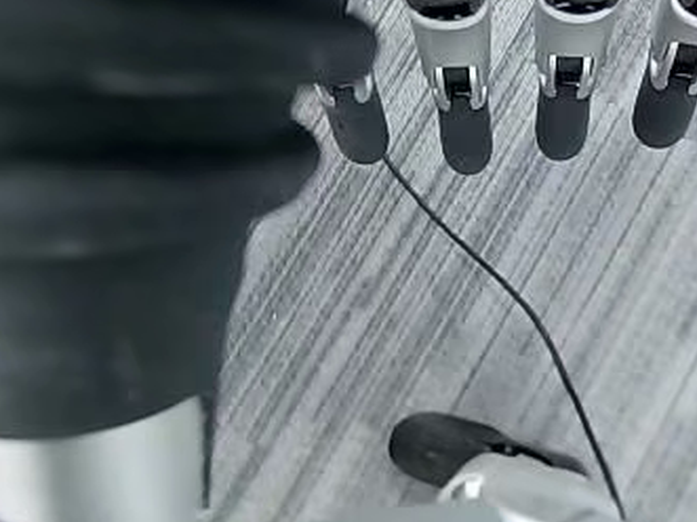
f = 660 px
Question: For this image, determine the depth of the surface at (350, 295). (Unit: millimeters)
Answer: About 584 millimeters.

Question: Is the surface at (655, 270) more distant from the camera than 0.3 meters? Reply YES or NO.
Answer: YES.

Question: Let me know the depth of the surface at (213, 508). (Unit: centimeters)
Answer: About 56.9 centimeters.

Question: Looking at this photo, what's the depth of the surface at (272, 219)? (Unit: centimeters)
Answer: About 61.2 centimeters.

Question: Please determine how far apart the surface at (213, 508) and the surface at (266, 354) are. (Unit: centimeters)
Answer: About 13.6 centimeters.

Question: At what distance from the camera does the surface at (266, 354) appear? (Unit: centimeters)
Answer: About 58.7 centimeters.

